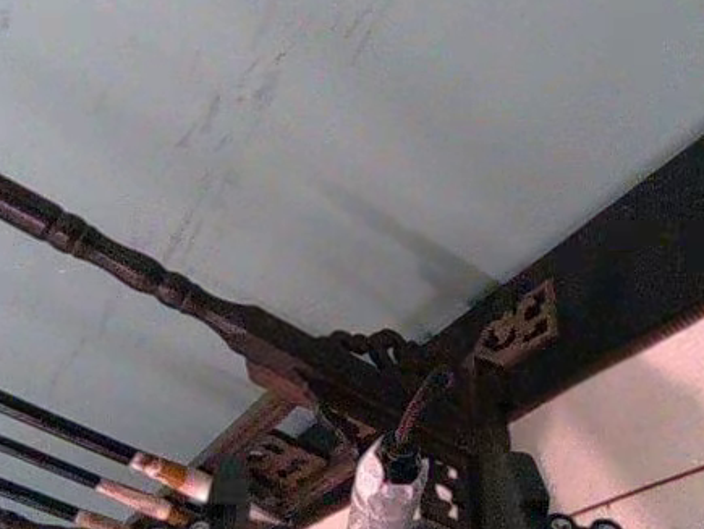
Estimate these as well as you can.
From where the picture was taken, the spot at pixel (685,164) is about 281mm away.
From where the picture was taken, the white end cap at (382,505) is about 132mm away.
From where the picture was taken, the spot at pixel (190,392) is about 490mm away.
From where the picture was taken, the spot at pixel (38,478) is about 633mm away.
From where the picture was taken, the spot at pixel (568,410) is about 263mm away.
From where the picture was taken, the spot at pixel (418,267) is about 366mm away.
